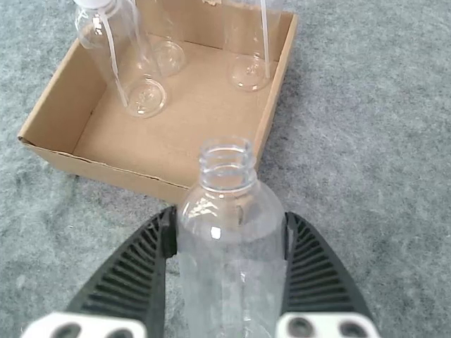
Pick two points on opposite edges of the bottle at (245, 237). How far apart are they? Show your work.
True size ≈ 4.4 cm
Edge pixels: (177, 239), (283, 236)
Size in pixels = √((283 - 177)² + (239 - 236)²) = 106 px
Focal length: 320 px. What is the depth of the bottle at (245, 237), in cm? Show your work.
Distance from the camera = focal length · true size / size in pixels = 320 · 4.4 / 106 = 13.3 cm
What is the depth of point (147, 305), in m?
0.086
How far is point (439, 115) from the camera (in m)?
0.267
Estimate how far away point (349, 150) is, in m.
0.255
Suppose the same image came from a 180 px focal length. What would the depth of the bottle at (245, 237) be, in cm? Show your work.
Distance from the camera = focal length · true size / size in pixels = 180 · 4.4 / 106 = 7.5 cm
